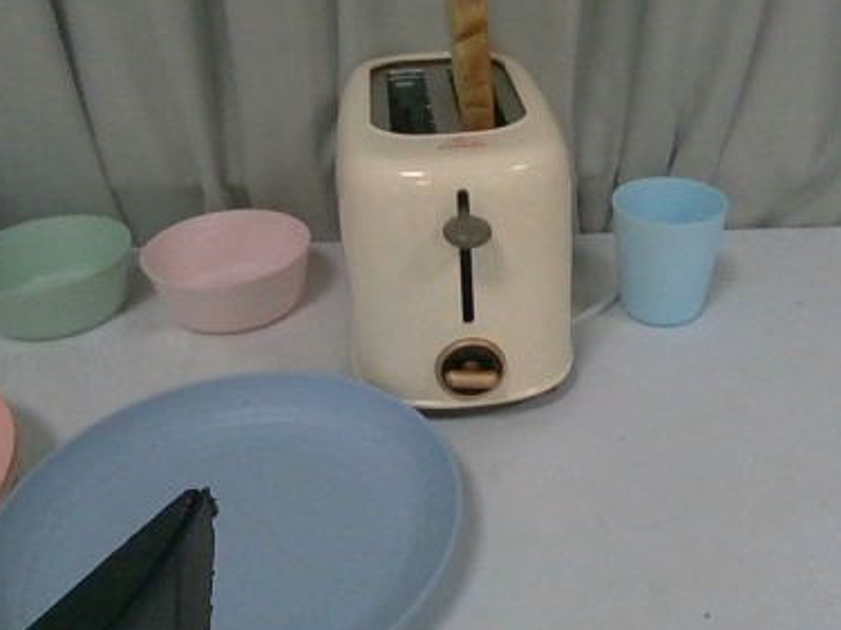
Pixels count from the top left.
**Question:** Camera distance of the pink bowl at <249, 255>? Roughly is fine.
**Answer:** ~68 cm

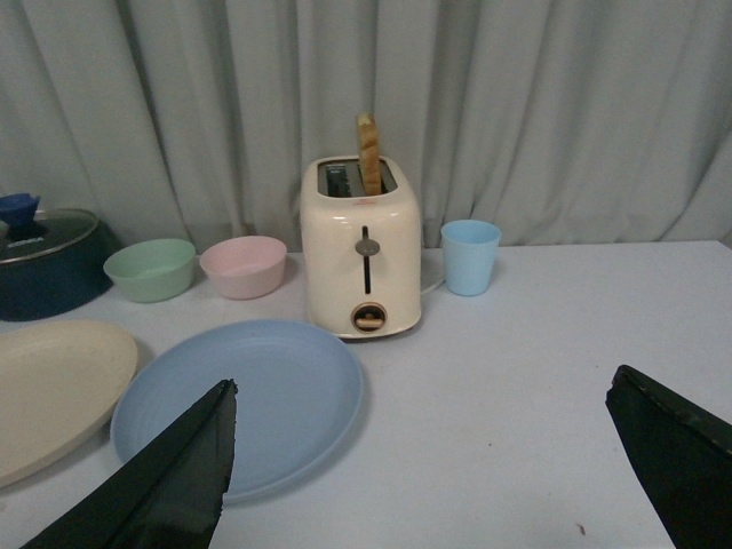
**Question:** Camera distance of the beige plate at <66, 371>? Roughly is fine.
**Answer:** ~49 cm

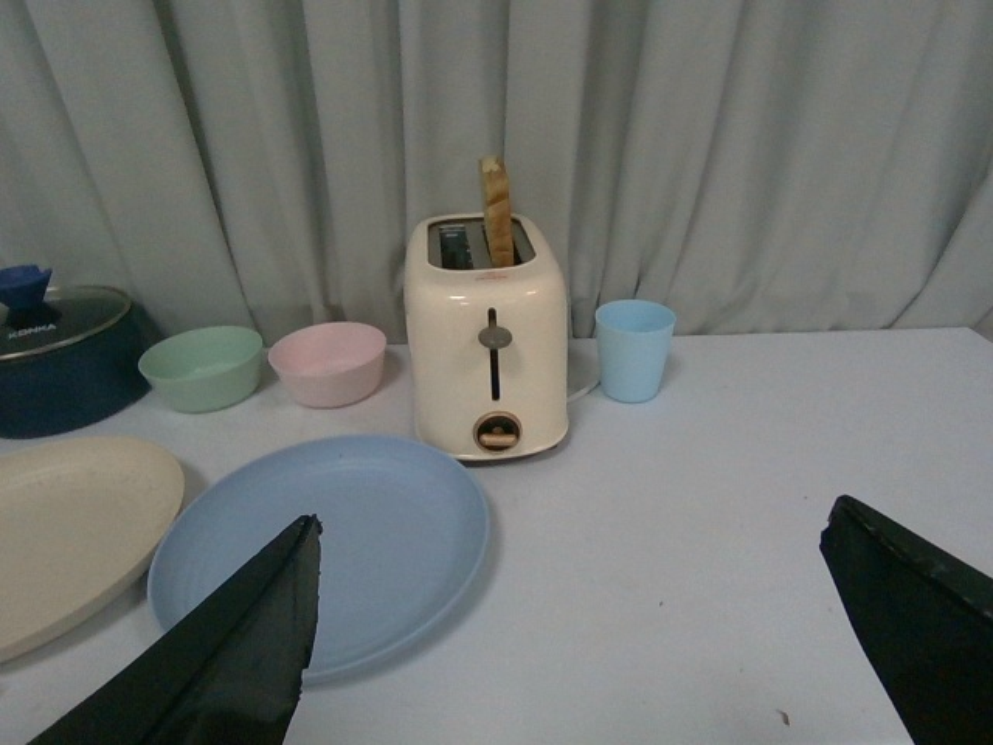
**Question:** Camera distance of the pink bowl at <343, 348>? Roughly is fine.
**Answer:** ~68 cm

